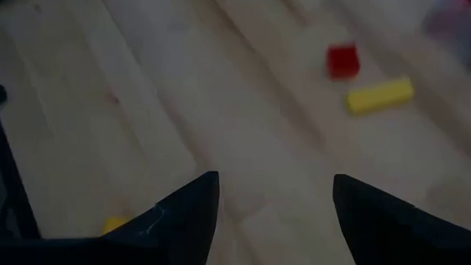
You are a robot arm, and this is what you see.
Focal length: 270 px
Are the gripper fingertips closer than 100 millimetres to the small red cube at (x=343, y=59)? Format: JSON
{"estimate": false}

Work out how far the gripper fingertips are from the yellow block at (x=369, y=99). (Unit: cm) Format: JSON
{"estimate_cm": 24.1}

